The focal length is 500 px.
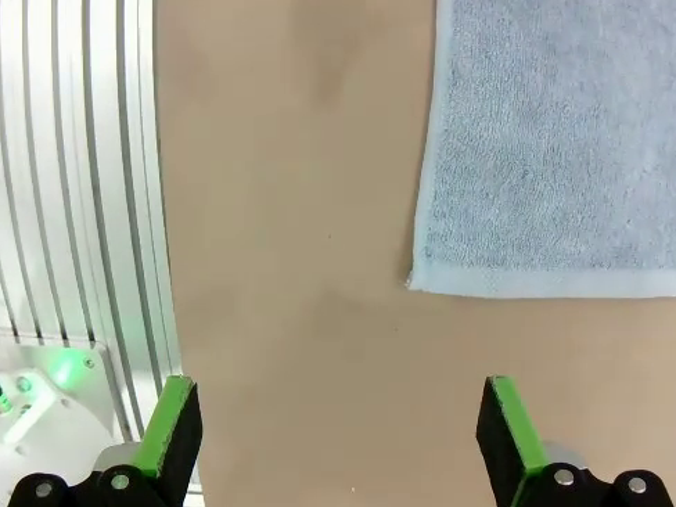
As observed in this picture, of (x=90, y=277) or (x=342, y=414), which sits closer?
(x=342, y=414)

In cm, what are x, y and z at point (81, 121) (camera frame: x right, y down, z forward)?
(-20.4, -10.6, 35.5)

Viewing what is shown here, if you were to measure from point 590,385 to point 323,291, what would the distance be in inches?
7.36

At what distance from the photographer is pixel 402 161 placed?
0.24 meters

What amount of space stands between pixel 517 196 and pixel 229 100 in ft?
0.49

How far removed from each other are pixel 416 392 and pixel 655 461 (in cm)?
23.3

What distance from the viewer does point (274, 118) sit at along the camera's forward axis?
0.753 ft

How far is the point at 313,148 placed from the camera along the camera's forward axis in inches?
9.25

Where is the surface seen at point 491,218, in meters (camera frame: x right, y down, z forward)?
(0.078, -0.018, 0.250)

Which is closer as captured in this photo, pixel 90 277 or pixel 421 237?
pixel 421 237

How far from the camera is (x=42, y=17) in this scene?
1.060 feet

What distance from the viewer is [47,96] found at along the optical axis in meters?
0.35

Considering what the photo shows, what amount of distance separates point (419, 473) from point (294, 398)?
0.10 meters

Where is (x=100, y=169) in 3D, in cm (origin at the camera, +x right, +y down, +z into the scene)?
(-19.0, -6.8, 36.9)

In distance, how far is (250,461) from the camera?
0.995 ft

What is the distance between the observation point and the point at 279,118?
229 millimetres

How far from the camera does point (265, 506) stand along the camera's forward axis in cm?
32.0

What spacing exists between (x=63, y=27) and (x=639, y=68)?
40.1cm

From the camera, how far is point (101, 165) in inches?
14.49

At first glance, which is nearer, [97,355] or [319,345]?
[319,345]

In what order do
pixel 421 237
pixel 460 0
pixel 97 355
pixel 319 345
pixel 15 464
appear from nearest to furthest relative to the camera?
pixel 460 0
pixel 421 237
pixel 319 345
pixel 15 464
pixel 97 355

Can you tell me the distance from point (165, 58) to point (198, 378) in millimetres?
177

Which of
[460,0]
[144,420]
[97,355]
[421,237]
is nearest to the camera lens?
[460,0]
